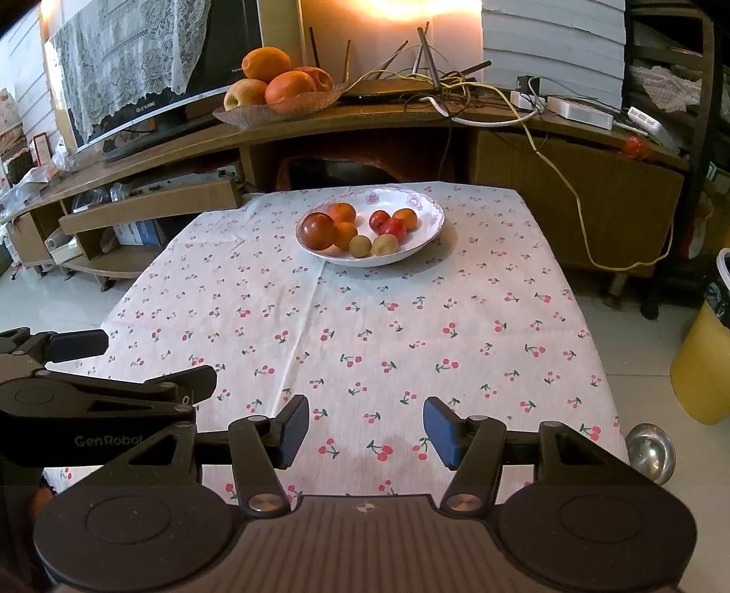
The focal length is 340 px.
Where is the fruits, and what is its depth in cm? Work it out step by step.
Position in the image: (354, 231)
Edge pixels: (344, 251), (346, 222)
Size in the image = √((346 − 344)² + (251 − 222)²) = 29 px
Actual size ≈ 3.4 cm
Distance from the camera = focal length × actual size / size in the image = 340 × 3.4 / 29 = 39.9 cm
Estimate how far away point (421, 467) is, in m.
0.211
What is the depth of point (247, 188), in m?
0.577
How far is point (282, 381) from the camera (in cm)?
27.8
